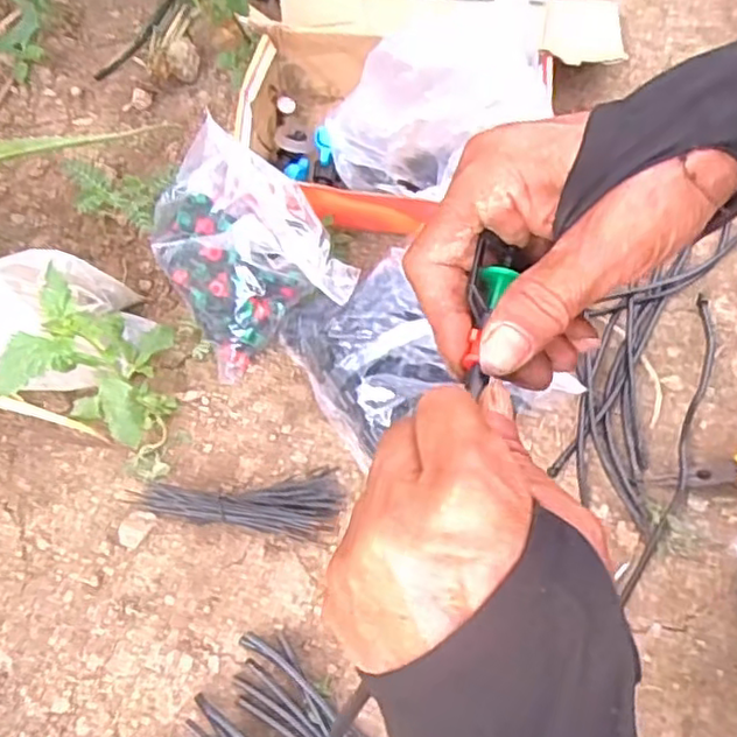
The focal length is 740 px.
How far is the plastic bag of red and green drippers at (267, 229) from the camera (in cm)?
66.6
